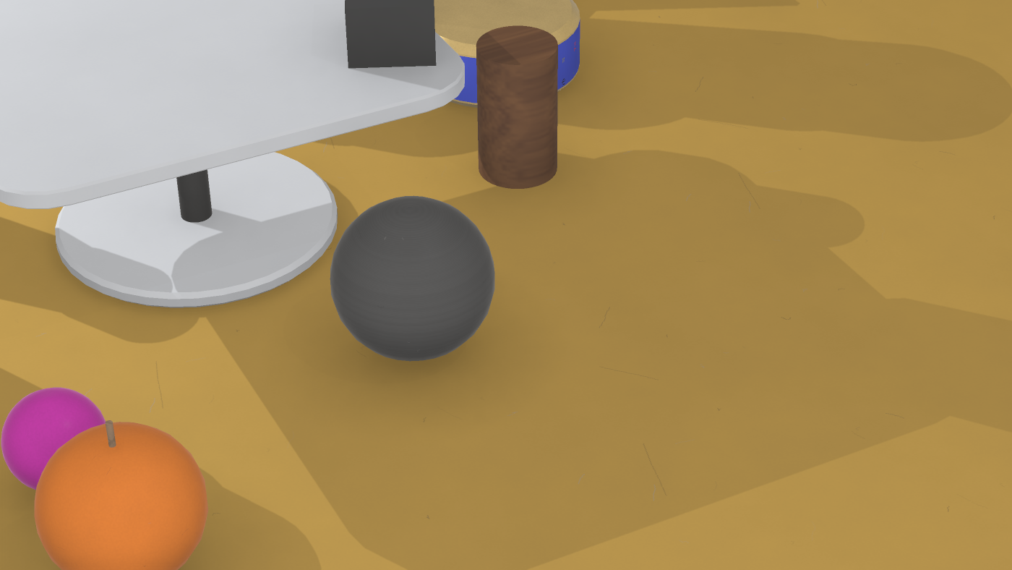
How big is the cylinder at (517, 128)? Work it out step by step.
Physical size ≈ 7.5 cm
Edge pixels: (517, 25), (517, 188)
Apparent size = 188 − 25 = 163 px
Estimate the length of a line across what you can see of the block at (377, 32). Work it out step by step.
Physical size ≈ 3.6 cm
Edge pixels: (346, 34), (434, 31)
Apparent size = √((434 − 346)² + (34 − 31)²) = 88 px
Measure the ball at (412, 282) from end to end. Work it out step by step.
Physical size ≈ 6.6 cm
Edge pixels: (412, 196), (412, 360)
Apparent size = 360 − 196 = 164 px
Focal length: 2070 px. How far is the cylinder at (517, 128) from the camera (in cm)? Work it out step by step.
Depth = focal length × physical size / apparent size = 2070 × 7.5 / 163 = 95.2 cm
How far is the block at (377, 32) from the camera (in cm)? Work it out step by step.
Depth = focal length × physical size / apparent size = 2070 × 3.6 / 88 = 84.7 cm
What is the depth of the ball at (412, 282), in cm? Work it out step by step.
Depth = focal length × physical size / apparent size = 2070 × 6.6 / 164 = 83.3 cm
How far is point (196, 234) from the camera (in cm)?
91.8
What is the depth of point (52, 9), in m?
0.908
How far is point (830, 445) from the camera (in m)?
0.807
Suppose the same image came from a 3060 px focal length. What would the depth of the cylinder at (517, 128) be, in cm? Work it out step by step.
Depth = focal length × physical size / apparent size = 3060 × 7.5 / 163 = 140.8 cm
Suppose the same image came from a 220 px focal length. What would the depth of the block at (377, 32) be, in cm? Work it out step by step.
Depth = focal length × physical size / apparent size = 220 × 3.6 / 88 = 9.0 cm
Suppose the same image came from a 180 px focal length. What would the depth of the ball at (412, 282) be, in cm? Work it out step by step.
Depth = focal length × physical size / apparent size = 180 × 6.6 / 164 = 7.2 cm
